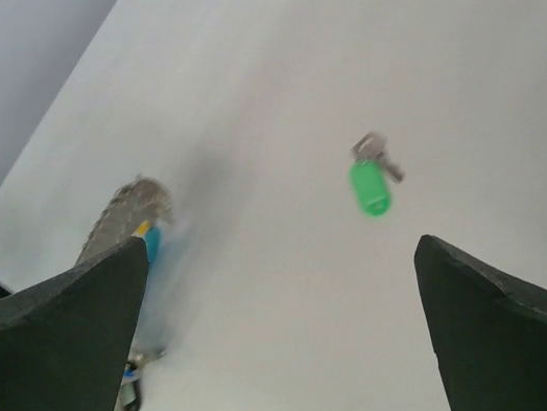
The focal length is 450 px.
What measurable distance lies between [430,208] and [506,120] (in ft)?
0.256

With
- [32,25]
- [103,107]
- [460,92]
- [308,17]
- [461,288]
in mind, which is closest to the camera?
[461,288]

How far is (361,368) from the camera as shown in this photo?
29.5 cm

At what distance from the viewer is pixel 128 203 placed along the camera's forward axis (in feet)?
1.207

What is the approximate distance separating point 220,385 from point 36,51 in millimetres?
650

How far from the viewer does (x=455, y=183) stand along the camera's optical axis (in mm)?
303

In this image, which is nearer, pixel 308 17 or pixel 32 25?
pixel 308 17

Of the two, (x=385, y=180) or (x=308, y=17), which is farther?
(x=308, y=17)

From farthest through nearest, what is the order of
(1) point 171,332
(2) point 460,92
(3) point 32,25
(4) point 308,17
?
(3) point 32,25, (4) point 308,17, (1) point 171,332, (2) point 460,92

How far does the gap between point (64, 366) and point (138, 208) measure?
0.943ft

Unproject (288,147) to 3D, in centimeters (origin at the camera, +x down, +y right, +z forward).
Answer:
(-5.2, 1.4, 40.1)

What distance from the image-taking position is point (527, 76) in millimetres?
299

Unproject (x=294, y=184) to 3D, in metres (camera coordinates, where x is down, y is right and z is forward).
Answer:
(-0.018, 0.019, 0.383)

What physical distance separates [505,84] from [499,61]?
0.021m

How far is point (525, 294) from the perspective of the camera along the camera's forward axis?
0.310 ft

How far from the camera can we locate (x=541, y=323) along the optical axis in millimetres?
79

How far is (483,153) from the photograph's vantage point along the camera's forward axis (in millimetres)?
299

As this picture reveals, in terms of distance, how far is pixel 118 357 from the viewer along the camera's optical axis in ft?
0.412

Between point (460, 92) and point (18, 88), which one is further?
point (18, 88)

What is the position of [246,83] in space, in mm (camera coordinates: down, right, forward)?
(-128, -27, 467)

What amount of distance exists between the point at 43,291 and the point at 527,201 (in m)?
0.271

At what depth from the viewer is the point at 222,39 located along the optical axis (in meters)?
0.519

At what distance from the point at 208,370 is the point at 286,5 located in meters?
0.370
